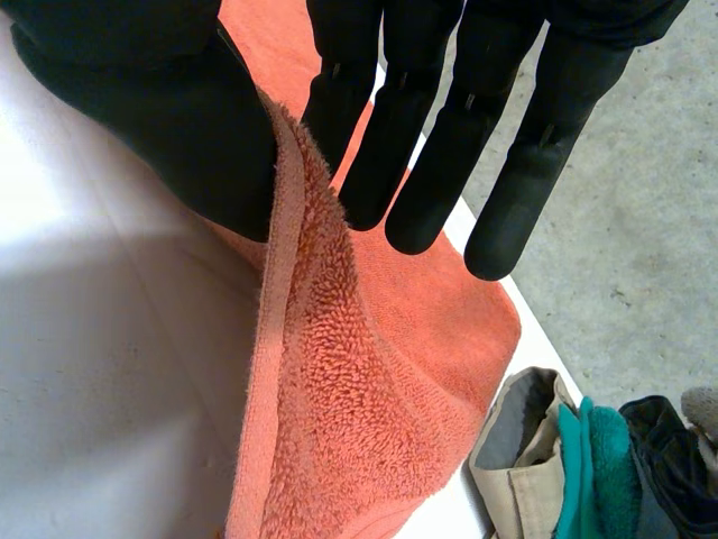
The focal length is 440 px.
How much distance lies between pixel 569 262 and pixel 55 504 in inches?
23.87

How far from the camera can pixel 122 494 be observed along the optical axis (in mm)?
126

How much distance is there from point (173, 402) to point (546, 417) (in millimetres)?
277

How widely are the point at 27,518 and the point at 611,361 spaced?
0.641m

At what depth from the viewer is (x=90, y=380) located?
0.135 m

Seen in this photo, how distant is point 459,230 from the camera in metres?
0.541

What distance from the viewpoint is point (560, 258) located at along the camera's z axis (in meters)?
0.597

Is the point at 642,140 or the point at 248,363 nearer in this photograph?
the point at 248,363

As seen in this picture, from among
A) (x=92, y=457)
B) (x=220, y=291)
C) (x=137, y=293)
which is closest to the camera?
(x=92, y=457)

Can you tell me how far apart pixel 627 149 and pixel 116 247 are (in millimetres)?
585

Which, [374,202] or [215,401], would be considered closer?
[374,202]

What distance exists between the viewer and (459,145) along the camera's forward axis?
0.134 m

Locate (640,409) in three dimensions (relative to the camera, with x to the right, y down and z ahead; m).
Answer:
(0.227, 0.114, 0.348)

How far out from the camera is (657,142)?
52.6cm

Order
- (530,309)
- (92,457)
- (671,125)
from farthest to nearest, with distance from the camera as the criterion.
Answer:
1. (530,309)
2. (671,125)
3. (92,457)

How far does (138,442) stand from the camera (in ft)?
0.448

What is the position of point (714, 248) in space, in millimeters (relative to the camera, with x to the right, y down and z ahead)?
(423, -20, 515)

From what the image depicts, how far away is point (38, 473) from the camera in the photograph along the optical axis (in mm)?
114

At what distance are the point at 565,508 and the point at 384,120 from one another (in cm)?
23.4

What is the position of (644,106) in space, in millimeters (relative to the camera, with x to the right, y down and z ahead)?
(348, -192, 527)

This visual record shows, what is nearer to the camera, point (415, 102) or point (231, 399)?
point (415, 102)

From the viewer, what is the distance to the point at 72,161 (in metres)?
0.170

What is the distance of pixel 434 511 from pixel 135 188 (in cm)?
21.5
